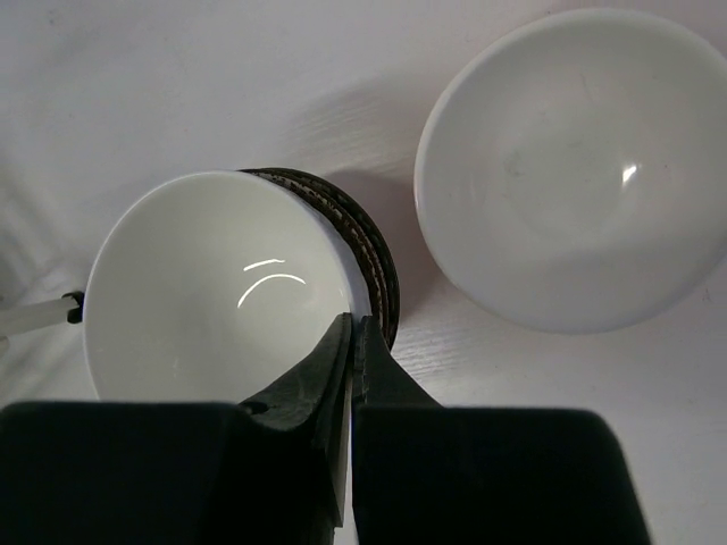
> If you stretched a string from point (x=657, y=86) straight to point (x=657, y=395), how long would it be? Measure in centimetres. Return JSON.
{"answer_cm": 14.2}
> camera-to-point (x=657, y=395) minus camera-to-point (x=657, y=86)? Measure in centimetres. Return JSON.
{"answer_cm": 4.1}
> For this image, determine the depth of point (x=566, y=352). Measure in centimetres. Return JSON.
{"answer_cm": 22.5}
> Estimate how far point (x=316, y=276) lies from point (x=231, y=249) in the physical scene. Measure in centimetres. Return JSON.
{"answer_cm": 3.9}
